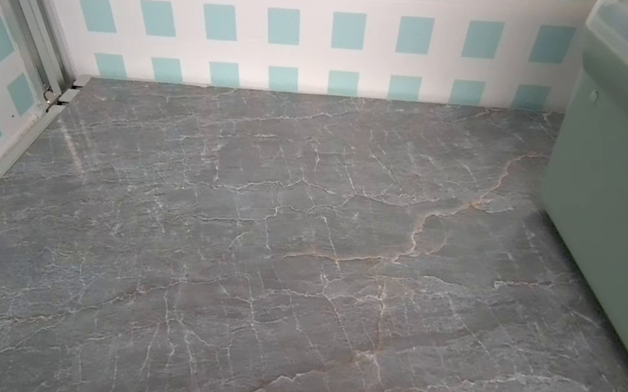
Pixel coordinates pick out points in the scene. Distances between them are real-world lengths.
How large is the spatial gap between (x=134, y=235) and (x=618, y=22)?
0.280 m

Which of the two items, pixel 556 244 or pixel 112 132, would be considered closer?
pixel 556 244

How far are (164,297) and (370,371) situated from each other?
119 mm

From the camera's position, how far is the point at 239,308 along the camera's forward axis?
233mm

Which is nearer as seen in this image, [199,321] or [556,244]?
[199,321]

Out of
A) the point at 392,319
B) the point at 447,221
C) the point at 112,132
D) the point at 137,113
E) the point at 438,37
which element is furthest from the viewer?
the point at 438,37

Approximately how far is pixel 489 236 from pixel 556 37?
0.223m

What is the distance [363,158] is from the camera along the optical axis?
0.344 m

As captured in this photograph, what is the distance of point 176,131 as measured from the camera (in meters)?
0.361

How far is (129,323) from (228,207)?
10.0 cm

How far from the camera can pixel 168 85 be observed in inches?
16.37

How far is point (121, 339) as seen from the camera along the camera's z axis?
0.703 feet

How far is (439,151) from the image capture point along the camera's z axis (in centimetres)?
35.6

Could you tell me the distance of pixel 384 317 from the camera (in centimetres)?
23.5

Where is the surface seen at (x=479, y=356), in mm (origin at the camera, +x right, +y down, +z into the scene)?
(84, 78, 221)

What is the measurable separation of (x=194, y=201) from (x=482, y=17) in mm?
296

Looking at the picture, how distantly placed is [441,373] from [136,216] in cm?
20.8

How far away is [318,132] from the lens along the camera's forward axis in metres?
0.370

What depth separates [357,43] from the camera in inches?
16.96

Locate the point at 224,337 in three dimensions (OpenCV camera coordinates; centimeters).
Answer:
(-4.7, 7.0, 21.9)

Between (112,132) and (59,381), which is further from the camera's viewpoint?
(112,132)

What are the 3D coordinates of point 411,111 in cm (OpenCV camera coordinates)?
(8.4, -6.7, 39.9)

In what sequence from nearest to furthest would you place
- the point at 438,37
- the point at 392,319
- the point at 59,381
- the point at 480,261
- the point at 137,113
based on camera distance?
the point at 59,381 → the point at 392,319 → the point at 480,261 → the point at 137,113 → the point at 438,37
